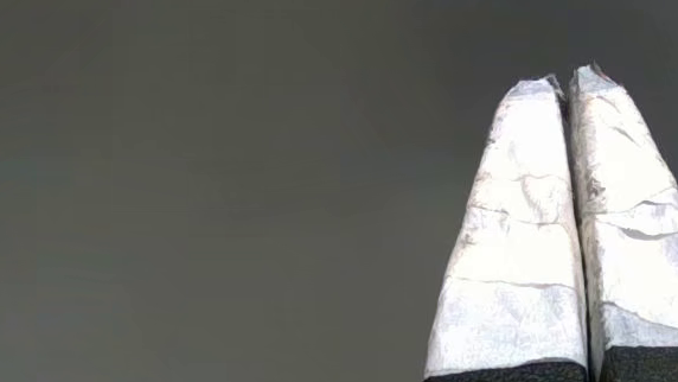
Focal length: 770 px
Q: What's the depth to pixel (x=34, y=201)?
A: 330 millimeters
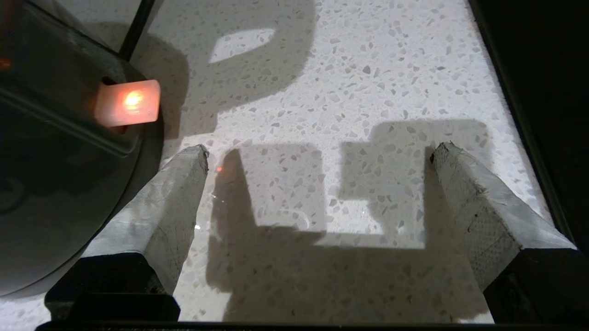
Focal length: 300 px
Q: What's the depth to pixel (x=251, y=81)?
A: 162 millimeters
